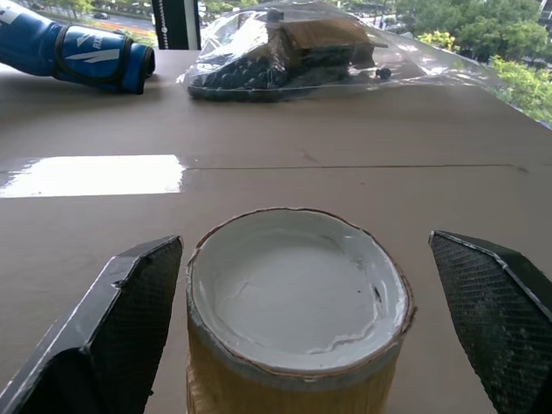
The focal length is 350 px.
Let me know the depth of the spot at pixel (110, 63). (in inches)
14.6 in.

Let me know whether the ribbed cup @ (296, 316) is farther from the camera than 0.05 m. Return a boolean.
true

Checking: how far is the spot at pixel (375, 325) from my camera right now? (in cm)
I'd estimate 7.5 cm.

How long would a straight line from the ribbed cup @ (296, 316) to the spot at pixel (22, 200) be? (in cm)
approx 21.4 cm

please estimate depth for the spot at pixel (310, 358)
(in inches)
Roughly 2.7 in.

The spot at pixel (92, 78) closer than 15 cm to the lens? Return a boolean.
false

